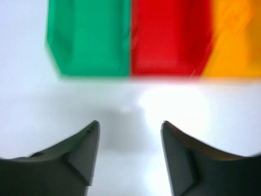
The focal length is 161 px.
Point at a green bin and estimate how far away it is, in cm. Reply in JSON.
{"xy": [90, 41], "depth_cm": 29.9}
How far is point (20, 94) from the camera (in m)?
0.302
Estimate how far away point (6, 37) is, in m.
0.305
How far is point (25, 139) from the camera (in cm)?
30.1
